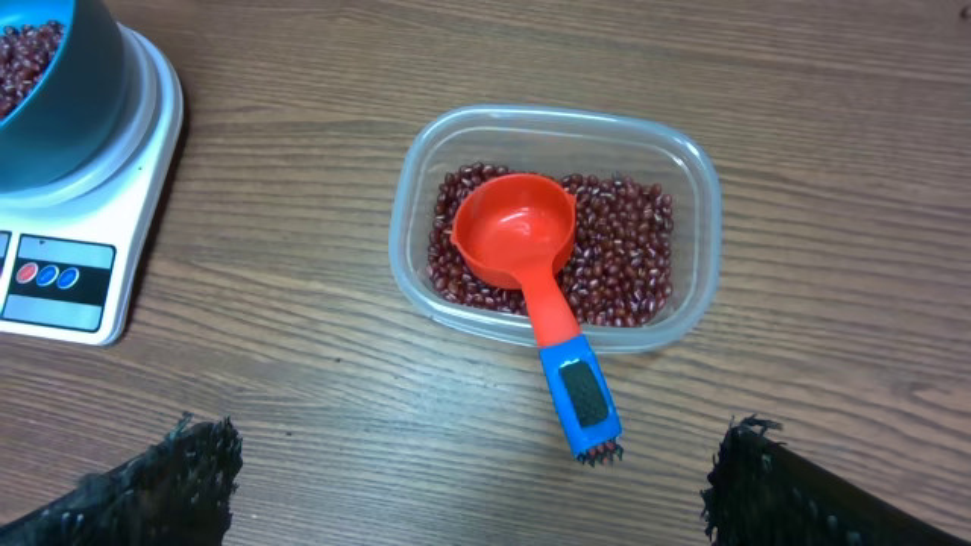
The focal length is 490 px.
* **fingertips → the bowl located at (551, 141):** 0.21m
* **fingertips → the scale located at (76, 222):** 0.35m
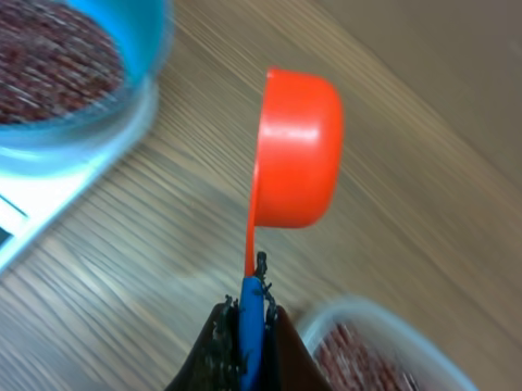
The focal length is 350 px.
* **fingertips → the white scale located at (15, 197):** 0.22m
